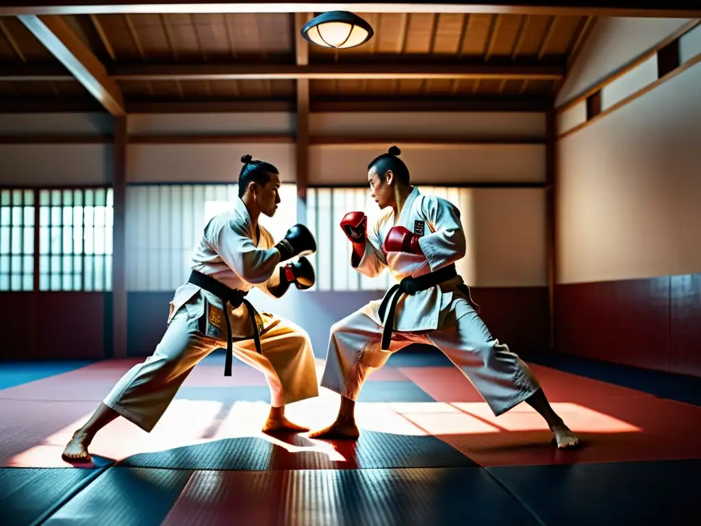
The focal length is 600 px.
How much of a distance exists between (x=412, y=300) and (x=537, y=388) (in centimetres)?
64

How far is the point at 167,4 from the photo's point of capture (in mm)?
4340

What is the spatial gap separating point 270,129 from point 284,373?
503cm

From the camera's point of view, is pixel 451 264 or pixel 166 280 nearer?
pixel 451 264

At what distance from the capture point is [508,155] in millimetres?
7426

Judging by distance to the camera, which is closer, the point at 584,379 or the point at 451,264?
the point at 451,264

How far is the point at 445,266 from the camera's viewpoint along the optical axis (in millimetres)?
2605

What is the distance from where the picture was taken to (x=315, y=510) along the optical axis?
181 cm

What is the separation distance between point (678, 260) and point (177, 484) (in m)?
4.45

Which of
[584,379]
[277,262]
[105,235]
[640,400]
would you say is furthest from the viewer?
[105,235]

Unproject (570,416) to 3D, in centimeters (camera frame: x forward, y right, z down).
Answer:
(331, 121, 84)

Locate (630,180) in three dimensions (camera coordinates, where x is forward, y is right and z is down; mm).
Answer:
(5664, 2638, -778)

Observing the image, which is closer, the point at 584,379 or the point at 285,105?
the point at 584,379

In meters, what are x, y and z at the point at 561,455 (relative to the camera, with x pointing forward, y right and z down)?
(2.43, 0.85, 0.78)

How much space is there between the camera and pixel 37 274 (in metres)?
7.11

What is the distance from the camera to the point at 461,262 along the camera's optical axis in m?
7.30

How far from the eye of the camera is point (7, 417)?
131 inches

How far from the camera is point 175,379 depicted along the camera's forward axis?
248 centimetres

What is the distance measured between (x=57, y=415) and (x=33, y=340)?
4.27m

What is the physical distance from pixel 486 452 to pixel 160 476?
1.30 metres

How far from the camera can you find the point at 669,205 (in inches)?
199

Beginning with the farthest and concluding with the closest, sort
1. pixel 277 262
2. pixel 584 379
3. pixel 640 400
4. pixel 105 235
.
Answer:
pixel 105 235
pixel 584 379
pixel 640 400
pixel 277 262

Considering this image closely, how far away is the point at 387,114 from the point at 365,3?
310cm
